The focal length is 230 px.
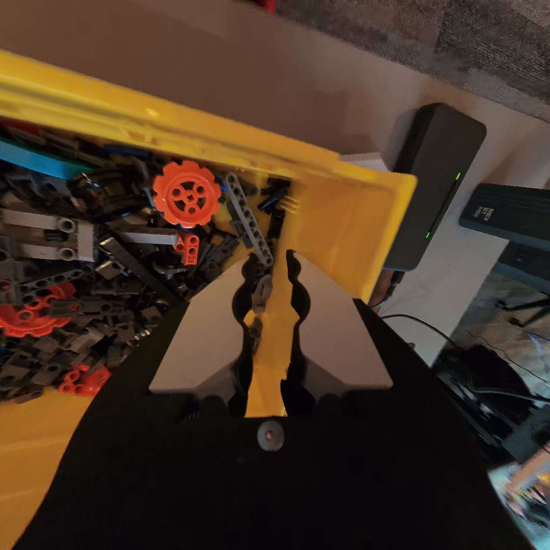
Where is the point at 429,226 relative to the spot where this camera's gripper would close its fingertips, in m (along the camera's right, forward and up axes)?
(0.140, 0.053, 0.030)

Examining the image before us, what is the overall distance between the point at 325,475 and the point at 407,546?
14 millimetres

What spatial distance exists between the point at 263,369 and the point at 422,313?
0.225m

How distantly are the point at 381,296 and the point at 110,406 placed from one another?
265 mm

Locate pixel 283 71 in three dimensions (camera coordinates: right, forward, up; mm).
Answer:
(5, 143, 126)

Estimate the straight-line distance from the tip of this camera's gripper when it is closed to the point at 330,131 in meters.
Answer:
0.101

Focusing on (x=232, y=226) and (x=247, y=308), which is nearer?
(x=247, y=308)

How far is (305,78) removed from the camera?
5.82 inches

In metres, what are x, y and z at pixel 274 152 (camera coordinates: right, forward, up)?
(0.000, 0.070, 0.037)

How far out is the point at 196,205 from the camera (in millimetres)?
147

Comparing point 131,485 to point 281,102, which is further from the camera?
point 281,102

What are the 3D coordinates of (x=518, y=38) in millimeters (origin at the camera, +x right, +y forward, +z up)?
(931, 881, 904)

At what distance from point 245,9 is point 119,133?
0.110 metres

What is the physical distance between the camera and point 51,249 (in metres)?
0.126

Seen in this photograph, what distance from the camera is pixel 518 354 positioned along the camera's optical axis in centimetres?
228.9

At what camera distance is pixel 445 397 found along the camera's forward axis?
0.062 metres

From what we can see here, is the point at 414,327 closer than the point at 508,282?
Yes

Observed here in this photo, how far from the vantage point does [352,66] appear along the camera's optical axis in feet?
0.499

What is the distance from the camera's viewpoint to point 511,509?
1.573 metres

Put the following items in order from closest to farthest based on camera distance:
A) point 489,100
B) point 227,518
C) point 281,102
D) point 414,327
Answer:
point 227,518 < point 281,102 < point 489,100 < point 414,327

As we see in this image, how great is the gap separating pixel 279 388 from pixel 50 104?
0.192 meters

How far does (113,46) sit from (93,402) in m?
0.165

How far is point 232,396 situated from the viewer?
0.242ft

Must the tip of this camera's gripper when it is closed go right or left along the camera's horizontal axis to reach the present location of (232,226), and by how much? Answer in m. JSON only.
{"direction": "left", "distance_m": 0.029}

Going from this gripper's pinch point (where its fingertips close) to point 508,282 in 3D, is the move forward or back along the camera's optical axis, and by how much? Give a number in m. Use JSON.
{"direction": "forward", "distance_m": 1.490}

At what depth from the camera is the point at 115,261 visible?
150mm

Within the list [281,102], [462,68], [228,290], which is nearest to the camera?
[228,290]
